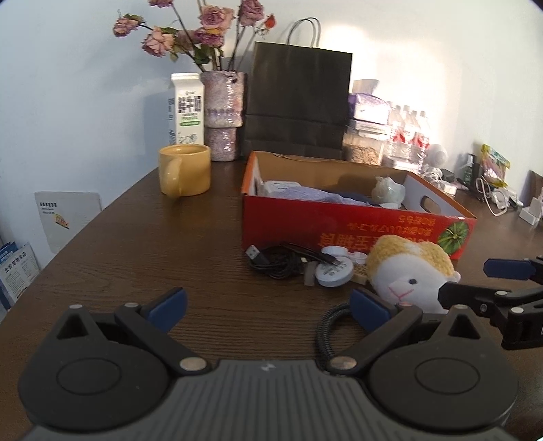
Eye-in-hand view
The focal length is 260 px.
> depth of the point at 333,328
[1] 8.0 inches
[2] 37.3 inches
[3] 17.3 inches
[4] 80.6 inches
1
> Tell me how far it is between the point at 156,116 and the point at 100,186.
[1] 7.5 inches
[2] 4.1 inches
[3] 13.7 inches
3
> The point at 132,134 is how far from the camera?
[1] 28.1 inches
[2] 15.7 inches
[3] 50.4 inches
1
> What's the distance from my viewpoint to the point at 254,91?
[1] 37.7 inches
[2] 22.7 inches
2
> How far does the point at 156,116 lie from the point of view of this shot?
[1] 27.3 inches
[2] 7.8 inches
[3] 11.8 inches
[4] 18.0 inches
1
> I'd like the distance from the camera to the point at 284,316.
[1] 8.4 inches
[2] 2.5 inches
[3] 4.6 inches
1
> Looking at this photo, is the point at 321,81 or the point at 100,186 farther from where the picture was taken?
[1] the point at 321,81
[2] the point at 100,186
2
